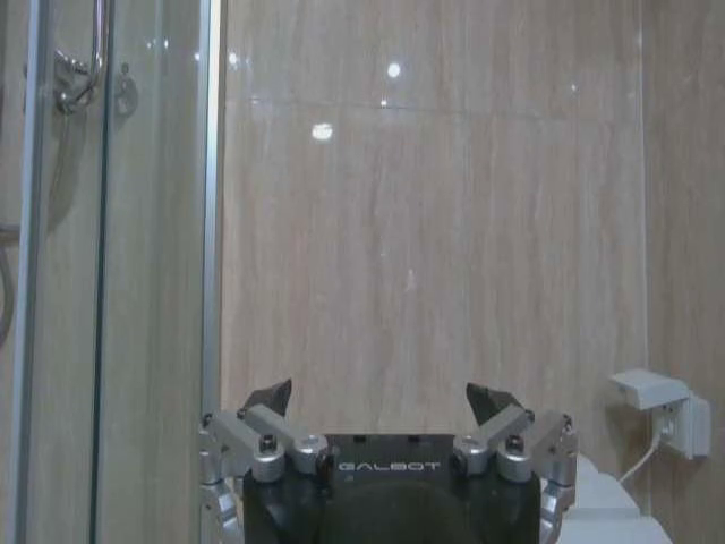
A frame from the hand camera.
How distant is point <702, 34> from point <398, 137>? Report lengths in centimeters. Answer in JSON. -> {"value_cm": 68.8}
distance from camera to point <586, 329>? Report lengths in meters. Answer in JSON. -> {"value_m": 0.839}
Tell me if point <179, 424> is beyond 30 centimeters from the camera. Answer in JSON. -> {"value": true}
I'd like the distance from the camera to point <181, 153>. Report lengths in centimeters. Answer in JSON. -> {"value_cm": 67.7}
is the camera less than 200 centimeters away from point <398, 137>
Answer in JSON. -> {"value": true}
